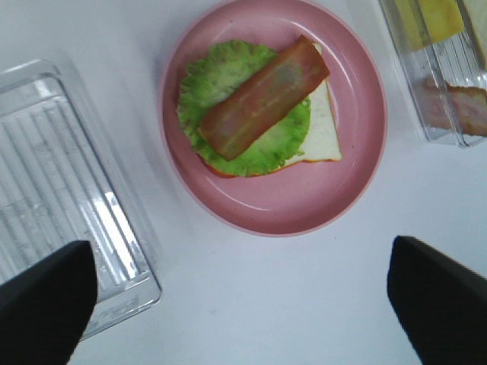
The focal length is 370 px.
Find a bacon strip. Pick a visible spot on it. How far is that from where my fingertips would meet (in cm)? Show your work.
Where the fingertips would meet: pixel (242, 264), depth ≈ 12.1 cm
Bacon strip: pixel (264, 99), depth ≈ 31.9 cm
Ahead = object depth - fingertip depth = 31.9 - 12.1 = 19.8 cm
Right of the fingertips ≈ 1.9 cm
Down from the fingertips ≈ -8.9 cm
Straight-line distance = sqrt(ahead^2 + right^2 + down^2) = sqrt(19.8^2 + 1.9^2 + (-8.9)^2) = 21.8 cm
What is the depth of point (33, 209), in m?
0.313
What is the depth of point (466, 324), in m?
0.085
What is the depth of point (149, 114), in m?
0.332
